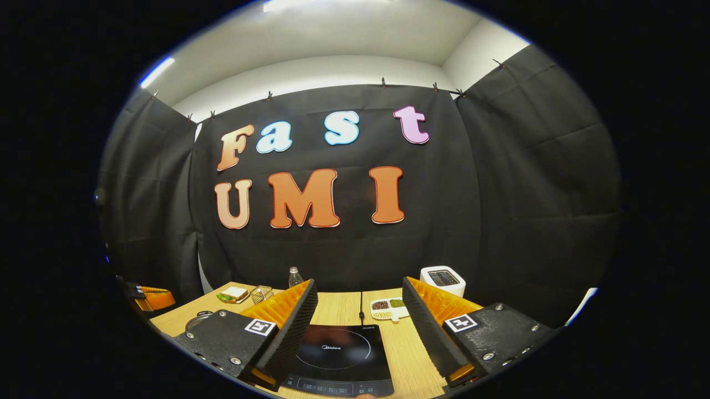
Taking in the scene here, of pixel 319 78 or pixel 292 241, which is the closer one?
pixel 292 241

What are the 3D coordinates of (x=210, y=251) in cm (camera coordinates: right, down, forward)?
(-95.0, 35.8, 83.1)

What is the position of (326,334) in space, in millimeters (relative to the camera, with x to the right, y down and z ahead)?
(-95, 482, 422)

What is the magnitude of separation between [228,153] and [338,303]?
1.170 meters

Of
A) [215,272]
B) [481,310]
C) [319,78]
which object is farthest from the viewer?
[319,78]

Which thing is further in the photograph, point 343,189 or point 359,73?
point 359,73

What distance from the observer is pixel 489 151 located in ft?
2.551

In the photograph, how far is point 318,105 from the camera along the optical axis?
3.113ft

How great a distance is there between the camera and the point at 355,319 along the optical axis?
0.533 m

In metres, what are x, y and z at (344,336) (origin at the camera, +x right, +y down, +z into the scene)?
(-0.036, 0.466, 0.405)

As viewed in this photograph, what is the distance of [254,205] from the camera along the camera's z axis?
0.871 metres

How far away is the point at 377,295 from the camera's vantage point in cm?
72.3

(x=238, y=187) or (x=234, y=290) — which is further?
(x=238, y=187)

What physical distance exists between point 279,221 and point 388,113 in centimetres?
93.8

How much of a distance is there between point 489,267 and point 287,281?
114.3 centimetres

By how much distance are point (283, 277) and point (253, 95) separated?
1549 mm

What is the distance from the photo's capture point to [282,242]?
0.860 m

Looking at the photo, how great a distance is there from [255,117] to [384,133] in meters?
0.870

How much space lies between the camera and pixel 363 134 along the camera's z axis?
919mm

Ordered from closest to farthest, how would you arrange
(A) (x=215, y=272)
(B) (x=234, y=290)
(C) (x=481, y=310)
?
1. (C) (x=481, y=310)
2. (B) (x=234, y=290)
3. (A) (x=215, y=272)

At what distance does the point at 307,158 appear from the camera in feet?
2.951

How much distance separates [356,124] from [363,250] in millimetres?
779

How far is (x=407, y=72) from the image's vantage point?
3.500 feet
